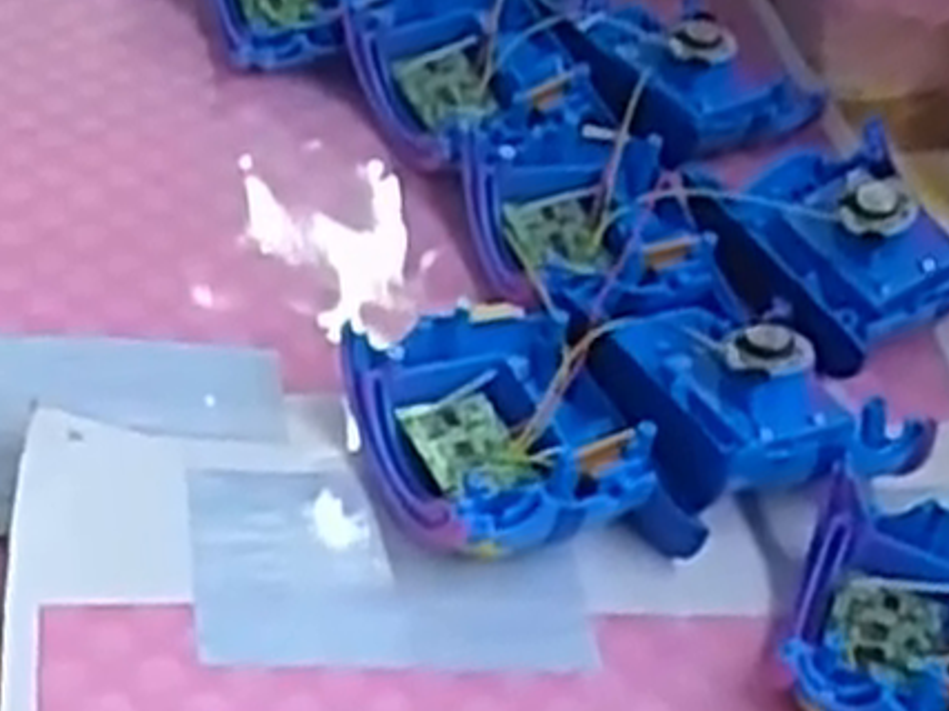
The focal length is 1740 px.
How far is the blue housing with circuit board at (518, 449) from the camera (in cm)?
50.4
